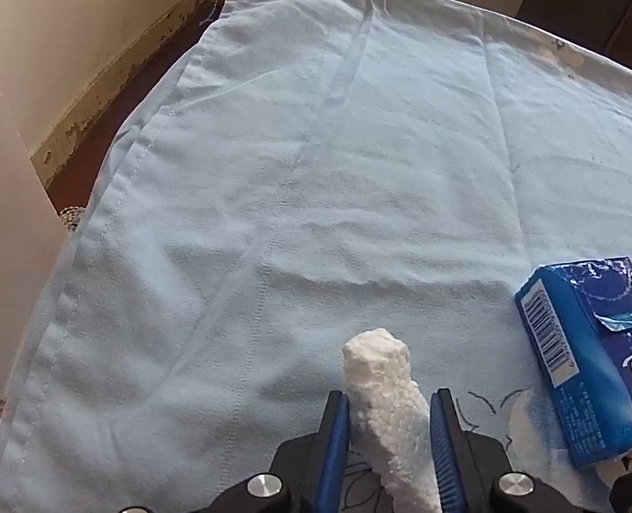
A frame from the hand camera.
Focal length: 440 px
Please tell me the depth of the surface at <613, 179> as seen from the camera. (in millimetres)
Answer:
217 mm or so.
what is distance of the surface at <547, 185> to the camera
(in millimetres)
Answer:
Somewhere near 204 mm.
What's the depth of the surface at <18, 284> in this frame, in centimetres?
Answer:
Maybe 50.1 cm.
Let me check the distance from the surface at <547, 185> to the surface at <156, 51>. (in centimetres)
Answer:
Around 116.7 cm, point to point.
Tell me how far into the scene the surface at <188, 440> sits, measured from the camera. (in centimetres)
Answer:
12.1 cm from the camera.
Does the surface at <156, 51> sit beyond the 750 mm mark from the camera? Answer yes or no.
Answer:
yes
